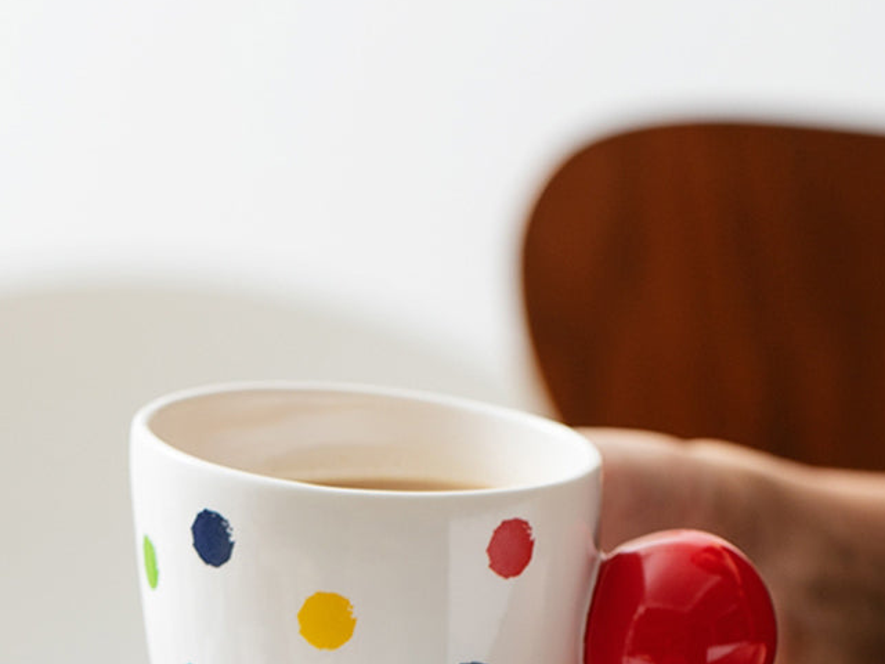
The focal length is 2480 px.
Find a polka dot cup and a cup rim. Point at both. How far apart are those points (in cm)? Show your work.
Polka dot cup: pixel (364, 613), depth ≈ 41.9 cm
Cup rim: pixel (418, 396), depth ≈ 48.3 cm
Difference across the image ≈ 4.0 cm
Depth difference = 48.3 - 41.9 = 6.4 cm
Total distance = sqrt(difference across the image^2 + depth difference^2) = sqrt(4.0^2 + 6.4^2) = 7.5 cm
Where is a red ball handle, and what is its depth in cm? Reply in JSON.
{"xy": [679, 631], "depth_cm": 44.3}
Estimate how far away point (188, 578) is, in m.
0.43
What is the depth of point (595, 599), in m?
0.45
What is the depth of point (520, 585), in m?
0.43
